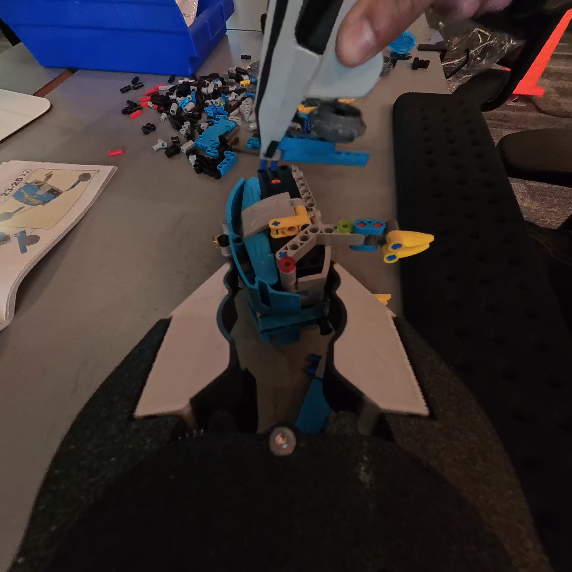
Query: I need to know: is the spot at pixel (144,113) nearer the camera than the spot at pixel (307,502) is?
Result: nope
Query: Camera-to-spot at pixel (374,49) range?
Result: That's 11.3 cm.
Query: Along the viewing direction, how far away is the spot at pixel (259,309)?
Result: Looks like 12.7 cm.
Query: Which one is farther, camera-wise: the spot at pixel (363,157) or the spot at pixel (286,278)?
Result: That's the spot at pixel (363,157).
